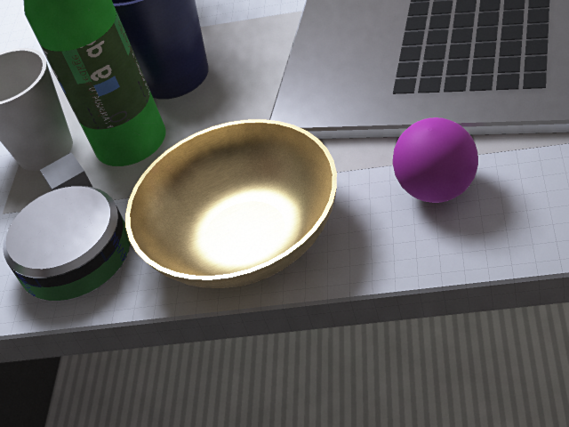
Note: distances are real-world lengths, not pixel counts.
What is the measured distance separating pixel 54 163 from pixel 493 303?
0.345 metres

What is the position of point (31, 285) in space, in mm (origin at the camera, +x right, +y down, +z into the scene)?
(-174, 49, 678)

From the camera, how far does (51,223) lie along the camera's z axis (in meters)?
0.694

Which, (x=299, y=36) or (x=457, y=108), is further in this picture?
(x=299, y=36)

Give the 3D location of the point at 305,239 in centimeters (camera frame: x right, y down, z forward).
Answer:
(1.3, 1.6, 61.8)

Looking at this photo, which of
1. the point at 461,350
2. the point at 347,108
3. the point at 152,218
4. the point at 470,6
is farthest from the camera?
the point at 461,350

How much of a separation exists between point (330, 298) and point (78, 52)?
0.248m

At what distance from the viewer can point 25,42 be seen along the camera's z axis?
92.7cm

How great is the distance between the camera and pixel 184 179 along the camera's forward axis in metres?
0.714

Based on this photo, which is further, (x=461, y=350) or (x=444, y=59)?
(x=461, y=350)

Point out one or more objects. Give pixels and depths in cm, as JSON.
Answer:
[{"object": "ball", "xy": [435, 160], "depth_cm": 63.2}, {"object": "bowl", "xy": [232, 203], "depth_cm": 71.1}]

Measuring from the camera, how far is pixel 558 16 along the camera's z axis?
29.81 inches

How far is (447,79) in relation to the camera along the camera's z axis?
0.735 meters

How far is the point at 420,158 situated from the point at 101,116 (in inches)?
9.78

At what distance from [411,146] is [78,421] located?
90.0 centimetres

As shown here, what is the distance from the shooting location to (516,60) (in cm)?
73.2

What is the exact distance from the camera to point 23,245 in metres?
0.686

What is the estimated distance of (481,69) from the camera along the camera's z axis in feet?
2.409
